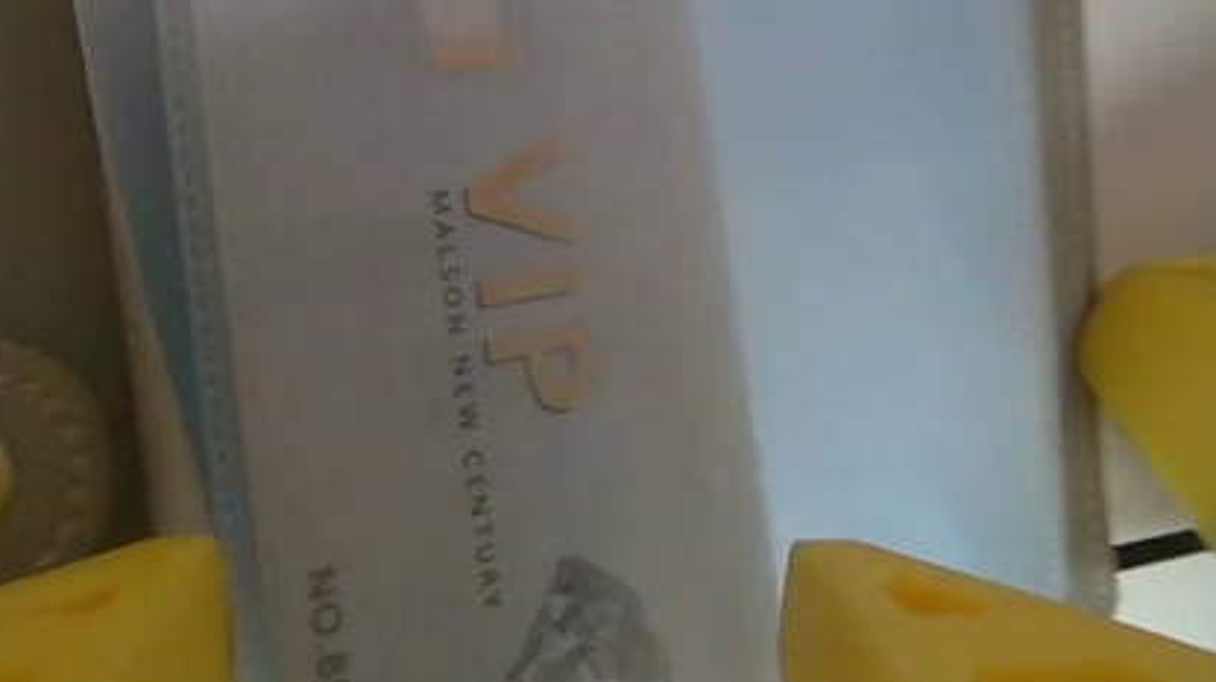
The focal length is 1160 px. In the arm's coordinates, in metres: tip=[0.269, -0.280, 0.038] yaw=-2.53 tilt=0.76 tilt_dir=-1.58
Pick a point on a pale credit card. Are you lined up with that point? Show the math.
Pale credit card: at (432, 458)
Where the gripper would land if lowered straight down: (465, 575)
Offset right in the image ≈ -0.004 m
Offset up in the image ≈ 0.010 m
Image right, in the arm's axes = (cos(yaw), sin(yaw)) = (cos(-2.53), sin(-2.53)) = (-0.819, -0.574)
Image up, in the arm's axes = (-sin(yaw), cos(yaw)) = (0.574, -0.819)
Move = offset right · image right + offset up · image up = -0.004 · (-0.819, -0.574) + 0.010 · (0.574, -0.819) = (0.009, -0.006) m
Target = tip + move = (0.269, -0.280) + (0.009, -0.006) = (0.278, -0.286) m
Length of the move = √(0.009² + (-0.006)²) = 0.011 m
Lined up (within 0.02 m)? 0.011 < 0.02, so yes
